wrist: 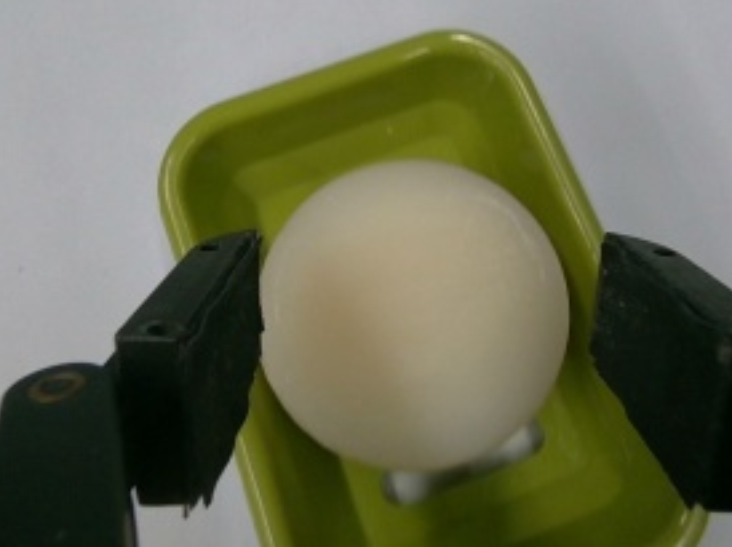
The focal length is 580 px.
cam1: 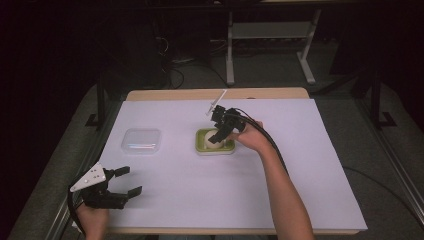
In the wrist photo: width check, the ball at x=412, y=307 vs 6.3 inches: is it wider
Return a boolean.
false
